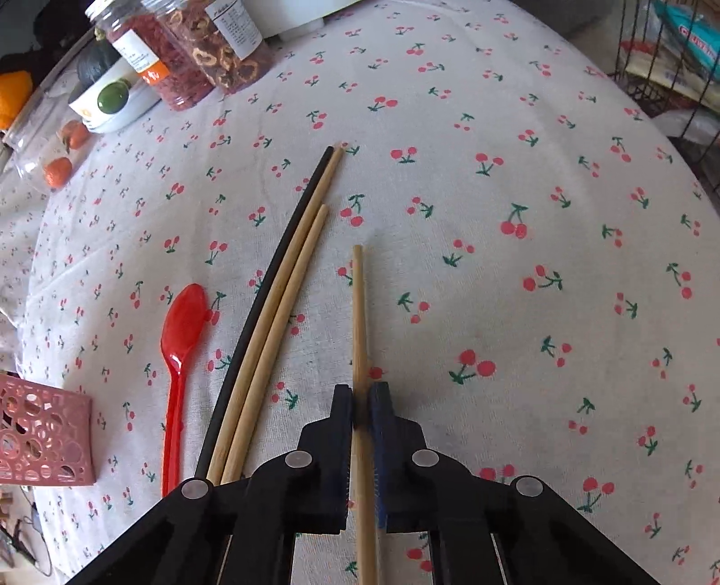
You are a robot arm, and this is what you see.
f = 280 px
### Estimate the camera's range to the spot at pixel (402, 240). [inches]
5.7 inches

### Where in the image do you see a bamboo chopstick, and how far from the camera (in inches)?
(359, 310), 5.3 inches

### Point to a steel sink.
no steel sink visible

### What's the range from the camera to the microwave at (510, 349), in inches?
no microwave in this image

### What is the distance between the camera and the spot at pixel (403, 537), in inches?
4.2 inches

